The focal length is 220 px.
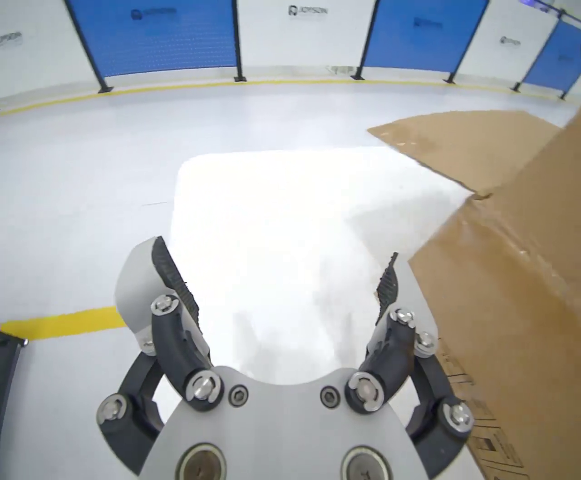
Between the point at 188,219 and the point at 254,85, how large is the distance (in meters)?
2.540

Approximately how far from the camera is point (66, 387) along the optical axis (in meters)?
0.703

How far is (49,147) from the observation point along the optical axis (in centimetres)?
148.2

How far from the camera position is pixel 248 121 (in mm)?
1791

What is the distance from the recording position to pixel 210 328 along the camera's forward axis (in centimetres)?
22.8

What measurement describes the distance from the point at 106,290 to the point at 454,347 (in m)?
1.188

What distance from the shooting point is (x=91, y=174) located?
1326mm

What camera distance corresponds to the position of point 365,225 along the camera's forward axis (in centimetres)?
32.8

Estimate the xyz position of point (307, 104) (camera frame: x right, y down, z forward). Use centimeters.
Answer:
(24.1, -133.0, 203.5)

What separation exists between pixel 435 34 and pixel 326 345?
12.393 feet

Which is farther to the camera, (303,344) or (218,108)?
(218,108)

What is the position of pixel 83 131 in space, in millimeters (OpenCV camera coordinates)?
(-1567, -891, 1607)

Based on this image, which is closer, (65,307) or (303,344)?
(303,344)

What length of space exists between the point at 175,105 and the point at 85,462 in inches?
93.43

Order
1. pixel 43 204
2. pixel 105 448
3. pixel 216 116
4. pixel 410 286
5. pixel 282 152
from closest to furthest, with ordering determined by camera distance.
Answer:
pixel 410 286 < pixel 282 152 < pixel 105 448 < pixel 43 204 < pixel 216 116

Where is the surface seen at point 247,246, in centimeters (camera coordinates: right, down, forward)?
(-4.6, 0.2, 29.1)

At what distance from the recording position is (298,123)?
5.950 ft

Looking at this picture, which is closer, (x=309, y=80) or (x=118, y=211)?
(x=118, y=211)

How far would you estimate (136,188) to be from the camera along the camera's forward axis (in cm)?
127.6

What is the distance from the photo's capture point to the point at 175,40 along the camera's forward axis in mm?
1944

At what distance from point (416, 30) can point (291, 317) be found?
11.727 ft

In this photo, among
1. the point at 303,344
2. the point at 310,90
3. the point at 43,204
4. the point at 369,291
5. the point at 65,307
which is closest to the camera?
the point at 303,344

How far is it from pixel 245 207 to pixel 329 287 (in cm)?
17.0
